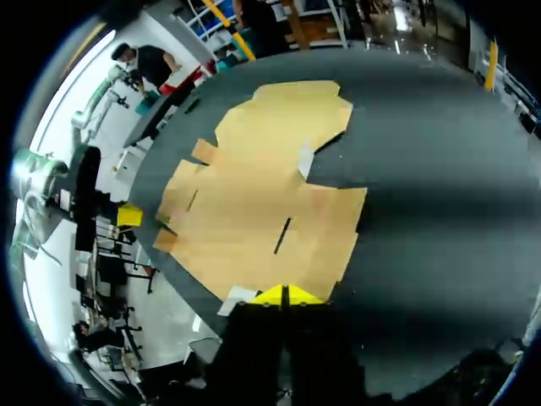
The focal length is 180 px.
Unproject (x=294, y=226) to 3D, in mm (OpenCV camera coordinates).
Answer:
(13, 10, 201)

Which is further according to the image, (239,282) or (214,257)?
(214,257)

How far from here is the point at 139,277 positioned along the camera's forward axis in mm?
1316

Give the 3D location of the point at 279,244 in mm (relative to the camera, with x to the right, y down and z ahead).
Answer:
(-4, 32, 202)

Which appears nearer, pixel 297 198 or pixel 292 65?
pixel 297 198

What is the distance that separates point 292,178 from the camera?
0.222 meters

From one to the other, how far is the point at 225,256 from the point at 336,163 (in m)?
0.188

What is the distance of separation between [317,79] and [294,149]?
201mm

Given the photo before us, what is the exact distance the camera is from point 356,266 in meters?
0.163

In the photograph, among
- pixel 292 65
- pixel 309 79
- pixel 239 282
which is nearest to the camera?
pixel 239 282

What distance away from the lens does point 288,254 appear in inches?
7.61

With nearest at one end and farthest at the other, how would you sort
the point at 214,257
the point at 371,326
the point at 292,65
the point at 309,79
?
the point at 371,326
the point at 214,257
the point at 309,79
the point at 292,65

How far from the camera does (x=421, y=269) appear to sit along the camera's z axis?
5.25 inches

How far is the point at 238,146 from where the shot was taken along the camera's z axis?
0.284m

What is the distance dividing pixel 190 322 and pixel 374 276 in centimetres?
156.9

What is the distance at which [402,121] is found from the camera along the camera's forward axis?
0.601 feet

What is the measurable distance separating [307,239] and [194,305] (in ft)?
0.667

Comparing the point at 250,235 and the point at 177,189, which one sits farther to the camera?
the point at 177,189

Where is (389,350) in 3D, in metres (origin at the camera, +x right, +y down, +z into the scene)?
(0.110, 0.138, 0.119)

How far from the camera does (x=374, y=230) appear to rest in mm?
166

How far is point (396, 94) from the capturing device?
0.199 metres

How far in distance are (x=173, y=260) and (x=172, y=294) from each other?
1.505 meters

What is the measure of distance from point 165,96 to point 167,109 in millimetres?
199
